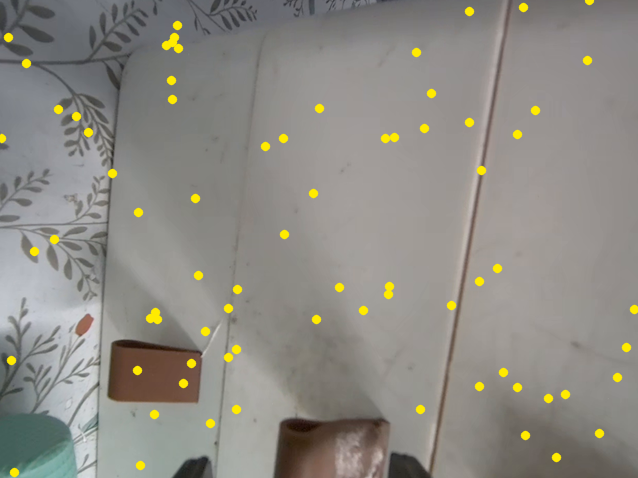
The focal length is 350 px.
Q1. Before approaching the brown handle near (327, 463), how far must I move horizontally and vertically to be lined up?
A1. Right: 0.9 cm, then up: 0.0 cm.

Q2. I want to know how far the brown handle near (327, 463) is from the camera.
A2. Roughly 9.8 cm.

